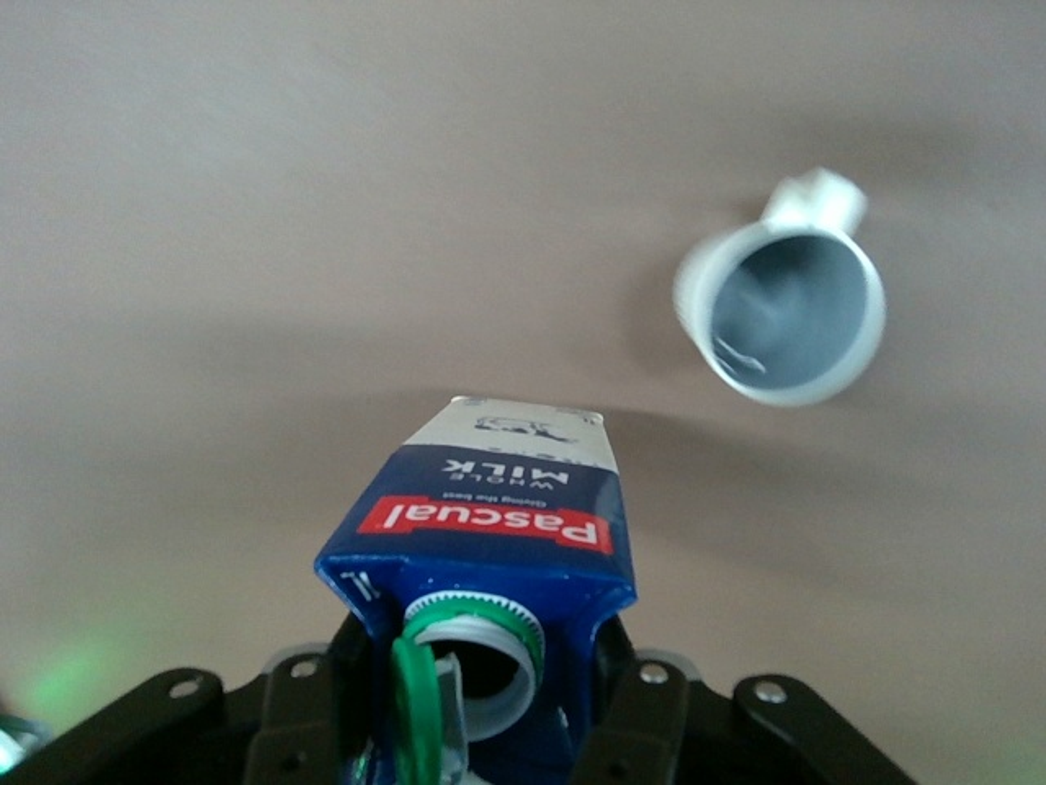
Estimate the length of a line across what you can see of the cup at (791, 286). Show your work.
Real size ≈ 9.2 cm
Edges: (745, 226), (859, 376)
Size in pixels = sqrt((859 - 745)^2 + (376 - 226)^2) = 188 px
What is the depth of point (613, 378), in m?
0.40
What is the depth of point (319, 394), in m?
0.42
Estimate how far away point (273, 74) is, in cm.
37.9
